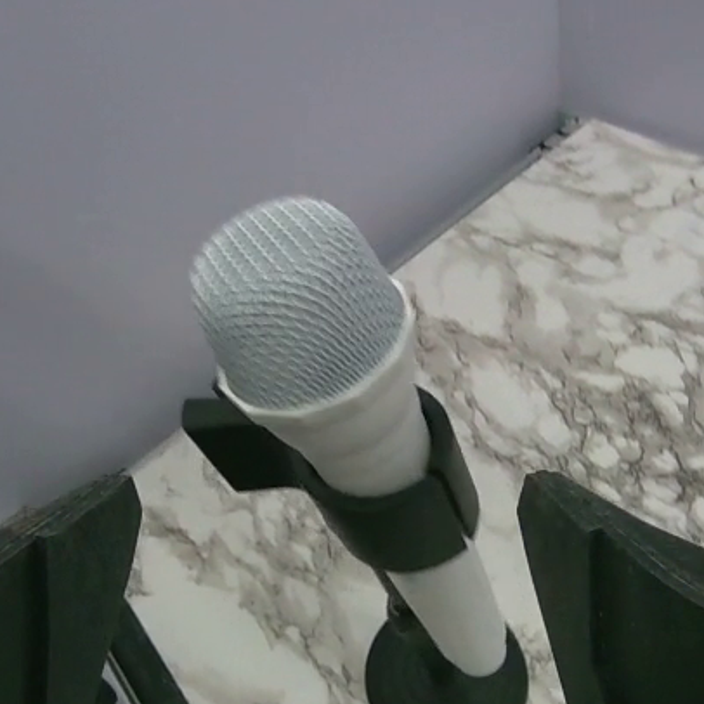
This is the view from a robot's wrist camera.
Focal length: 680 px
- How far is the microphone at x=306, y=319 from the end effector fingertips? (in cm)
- 3.9 centimeters in a straight line.
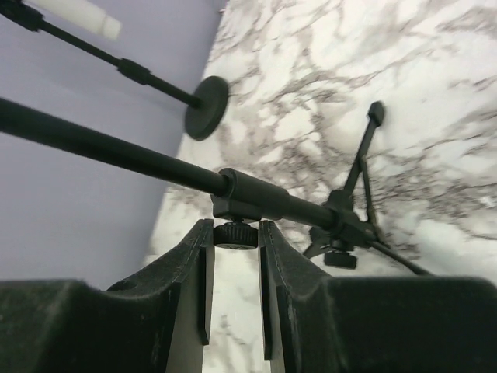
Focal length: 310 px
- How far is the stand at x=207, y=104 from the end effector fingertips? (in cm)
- 36.8 centimeters in a straight line.
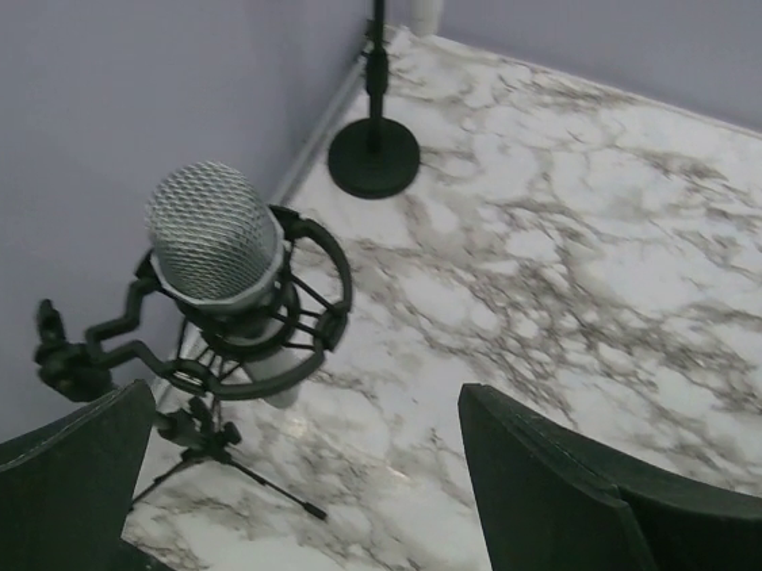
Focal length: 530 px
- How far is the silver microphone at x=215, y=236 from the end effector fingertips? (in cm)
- 6.5 centimeters in a straight line.
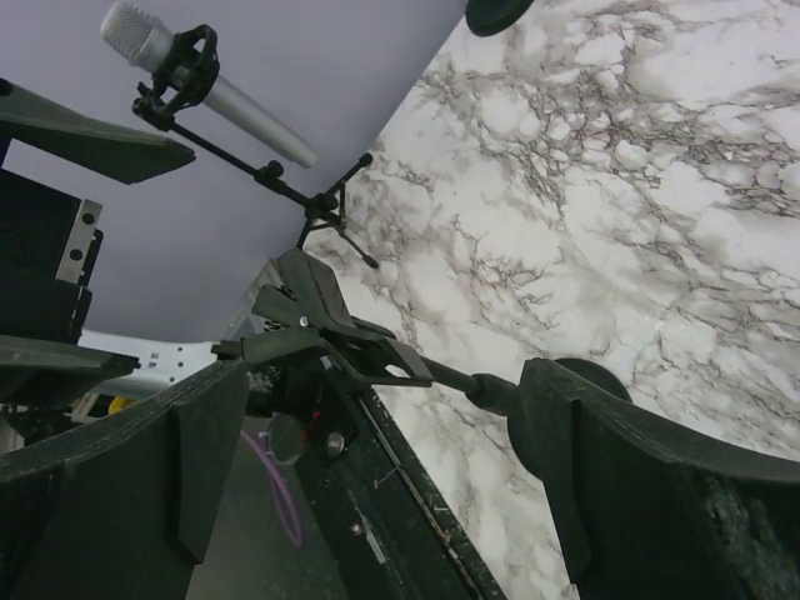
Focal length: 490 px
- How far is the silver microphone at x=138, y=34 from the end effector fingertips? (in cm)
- 43.6 centimeters in a straight line.
